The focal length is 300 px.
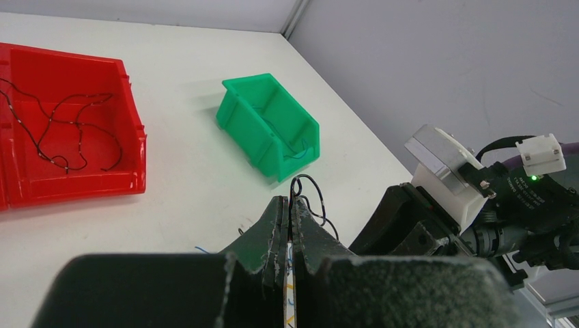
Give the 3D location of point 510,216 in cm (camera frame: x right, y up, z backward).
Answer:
(18.6, -4.2, -25.1)

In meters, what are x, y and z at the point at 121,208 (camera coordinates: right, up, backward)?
(-0.206, -0.049, -0.352)

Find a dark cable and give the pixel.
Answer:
(301, 182)

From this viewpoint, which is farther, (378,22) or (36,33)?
(378,22)

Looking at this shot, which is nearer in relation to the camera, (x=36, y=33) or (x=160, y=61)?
(x=36, y=33)

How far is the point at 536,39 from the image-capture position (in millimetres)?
582

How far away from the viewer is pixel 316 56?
2.926ft

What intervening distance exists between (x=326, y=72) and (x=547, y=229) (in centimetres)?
73.2

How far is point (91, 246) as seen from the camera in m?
0.31

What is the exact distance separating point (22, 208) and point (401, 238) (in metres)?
0.37

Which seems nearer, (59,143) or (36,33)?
(59,143)

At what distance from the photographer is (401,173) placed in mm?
727

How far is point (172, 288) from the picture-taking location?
3.1 cm

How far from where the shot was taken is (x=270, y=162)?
478 mm

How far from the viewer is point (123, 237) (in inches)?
13.13

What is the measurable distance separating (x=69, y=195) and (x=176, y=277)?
350 mm

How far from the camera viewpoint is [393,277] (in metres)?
0.03

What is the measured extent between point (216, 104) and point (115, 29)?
236mm
